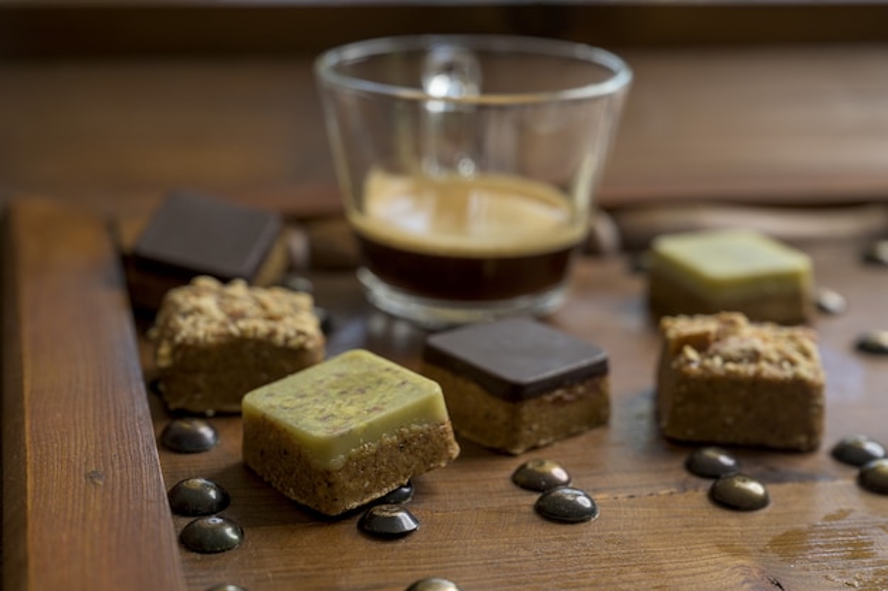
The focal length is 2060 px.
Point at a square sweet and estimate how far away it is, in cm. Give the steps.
Position in the image: (345, 431)
Endpoints: (243, 442), (447, 420)
Apparent size = √((447 - 243)² + (442 - 420)²) = 205 px
Physical size ≈ 3.5 cm
Depth = focal length × physical size / apparent size = 2060 × 3.5 / 205 = 35.2 cm
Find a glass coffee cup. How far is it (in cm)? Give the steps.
Position in the image: (468, 166)
Endpoints: (426, 325), (505, 36)
Apparent size = √((505 - 426)² + (325 - 36)²) = 300 px
Physical size ≈ 6.4 cm
Depth = focal length × physical size / apparent size = 2060 × 6.4 / 300 = 43.9 cm
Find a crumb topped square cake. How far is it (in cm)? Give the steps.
Position in the image: (230, 342)
Endpoints: (155, 362), (317, 319)
Apparent size = √((317 - 155)² + (362 - 319)²) = 168 px
Physical size ≈ 3.1 cm
Depth = focal length × physical size / apparent size = 2060 × 3.1 / 168 = 38.0 cm
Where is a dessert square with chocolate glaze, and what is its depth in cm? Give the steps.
Position in the image: (518, 383)
Endpoints: (423, 366), (609, 398)
Apparent size = √((609 - 423)² + (398 - 366)²) = 189 px
Physical size ≈ 3.4 cm
Depth = focal length × physical size / apparent size = 2060 × 3.4 / 189 = 37.1 cm
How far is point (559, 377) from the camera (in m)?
0.372
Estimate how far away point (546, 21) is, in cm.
53.8
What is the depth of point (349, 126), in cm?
43.6
